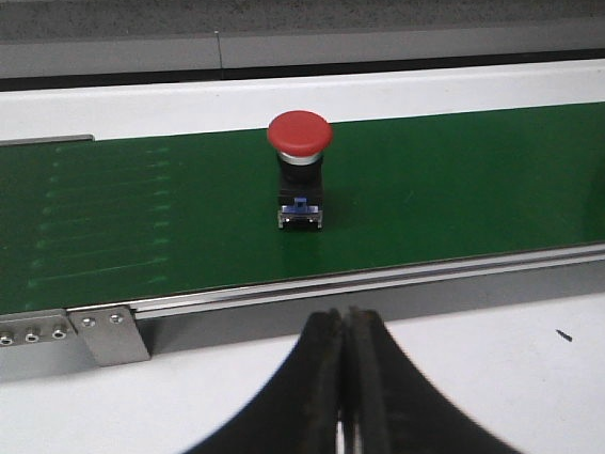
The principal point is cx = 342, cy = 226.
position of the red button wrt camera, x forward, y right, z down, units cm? (30.0, -2.4, -5.3)
